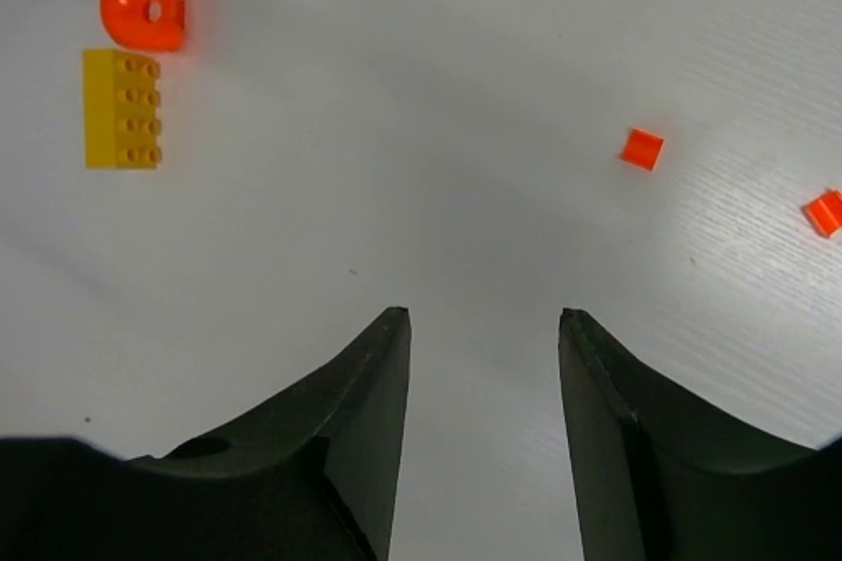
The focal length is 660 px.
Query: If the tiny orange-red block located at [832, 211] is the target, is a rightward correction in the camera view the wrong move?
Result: no
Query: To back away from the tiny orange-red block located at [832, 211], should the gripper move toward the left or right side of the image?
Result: left
